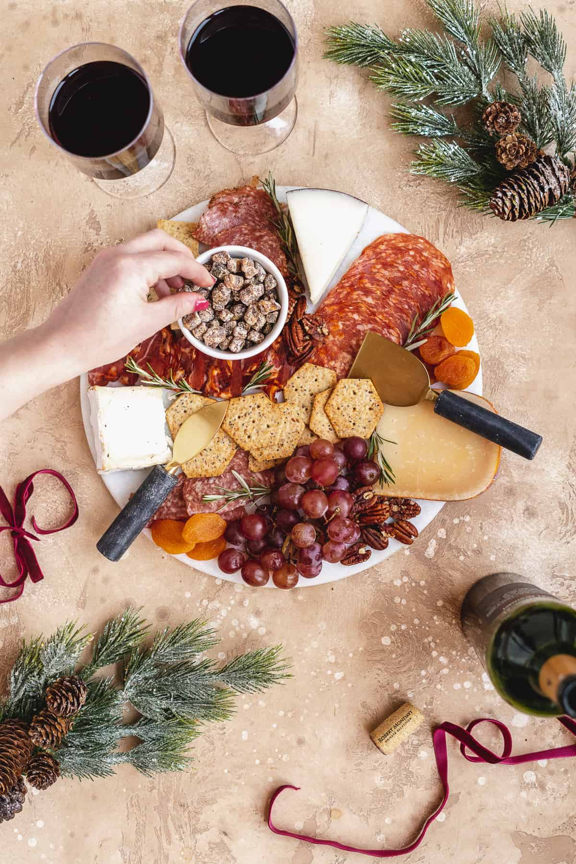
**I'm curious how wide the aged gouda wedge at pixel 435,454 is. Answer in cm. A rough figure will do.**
9 centimeters

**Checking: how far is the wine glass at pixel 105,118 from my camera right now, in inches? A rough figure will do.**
21 inches

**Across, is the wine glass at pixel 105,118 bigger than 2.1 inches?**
yes

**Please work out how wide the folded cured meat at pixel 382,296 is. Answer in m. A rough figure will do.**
0.07 meters

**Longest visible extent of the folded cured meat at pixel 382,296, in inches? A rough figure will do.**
5 inches

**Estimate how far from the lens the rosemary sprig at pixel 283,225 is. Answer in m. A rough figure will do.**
0.59 meters

